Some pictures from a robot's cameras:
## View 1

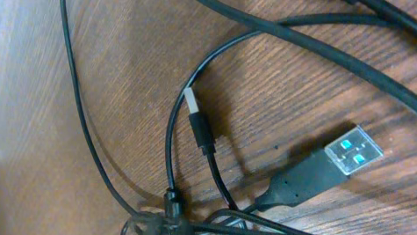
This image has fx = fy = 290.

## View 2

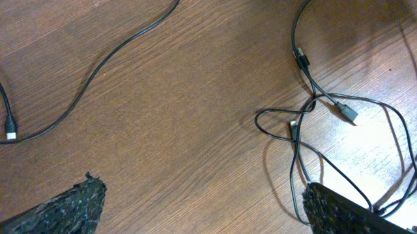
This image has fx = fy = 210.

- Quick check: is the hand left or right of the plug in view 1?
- left
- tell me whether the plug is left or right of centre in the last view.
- left
